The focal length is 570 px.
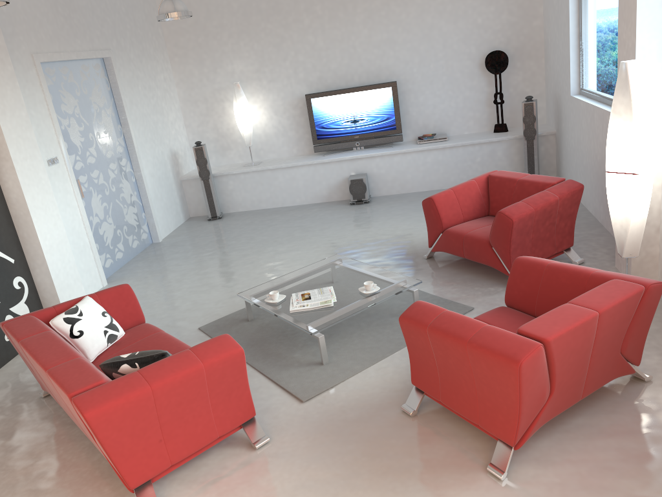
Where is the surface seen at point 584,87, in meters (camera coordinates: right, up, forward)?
(2.95, 1.87, 6.67)

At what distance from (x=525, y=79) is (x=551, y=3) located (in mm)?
1141

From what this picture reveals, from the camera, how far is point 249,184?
873cm

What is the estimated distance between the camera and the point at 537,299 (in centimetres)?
359

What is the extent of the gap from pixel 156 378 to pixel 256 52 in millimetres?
6698

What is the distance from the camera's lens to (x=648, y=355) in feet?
12.1

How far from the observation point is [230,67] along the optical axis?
875 cm

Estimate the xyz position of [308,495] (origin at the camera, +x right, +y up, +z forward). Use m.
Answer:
(-0.12, -1.28, 2.99)

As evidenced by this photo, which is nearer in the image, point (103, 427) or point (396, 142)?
point (103, 427)

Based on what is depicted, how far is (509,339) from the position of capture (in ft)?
9.04

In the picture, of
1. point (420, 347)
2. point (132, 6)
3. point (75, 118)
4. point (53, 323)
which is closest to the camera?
point (420, 347)

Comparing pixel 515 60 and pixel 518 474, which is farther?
pixel 515 60

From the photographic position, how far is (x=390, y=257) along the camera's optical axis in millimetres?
6037

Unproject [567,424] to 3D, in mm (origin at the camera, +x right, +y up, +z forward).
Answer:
(1315, -981, 3191)

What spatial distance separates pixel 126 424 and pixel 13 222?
3.22m

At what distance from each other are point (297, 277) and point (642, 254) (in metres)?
2.84

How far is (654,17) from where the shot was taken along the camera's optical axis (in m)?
3.97

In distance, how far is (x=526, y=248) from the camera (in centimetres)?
490

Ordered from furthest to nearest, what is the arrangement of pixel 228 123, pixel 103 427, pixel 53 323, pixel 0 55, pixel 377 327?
1. pixel 228 123
2. pixel 0 55
3. pixel 377 327
4. pixel 53 323
5. pixel 103 427

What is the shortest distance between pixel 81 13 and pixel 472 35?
16.8ft

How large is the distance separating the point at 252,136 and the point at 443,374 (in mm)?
6633

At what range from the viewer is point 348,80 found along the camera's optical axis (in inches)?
337
